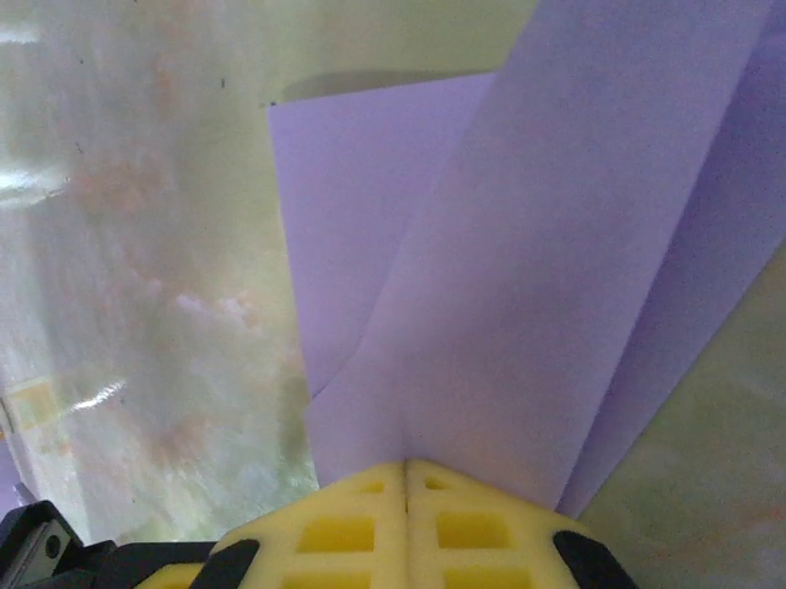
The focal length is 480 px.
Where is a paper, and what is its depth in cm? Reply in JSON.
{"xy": [531, 254], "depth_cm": 6.4}
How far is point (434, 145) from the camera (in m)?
0.069
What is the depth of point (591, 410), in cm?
6.5
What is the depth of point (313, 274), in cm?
9.6
